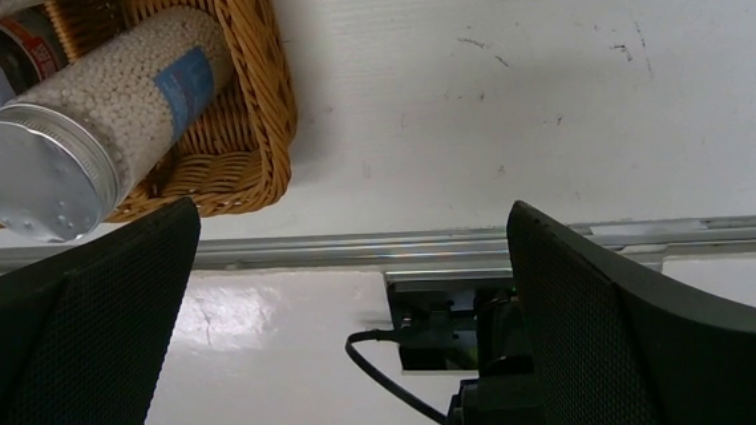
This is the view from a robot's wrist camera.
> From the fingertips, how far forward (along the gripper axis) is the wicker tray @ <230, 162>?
13.3 centimetres
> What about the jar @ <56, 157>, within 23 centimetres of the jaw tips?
Yes
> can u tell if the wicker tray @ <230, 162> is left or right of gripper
Left
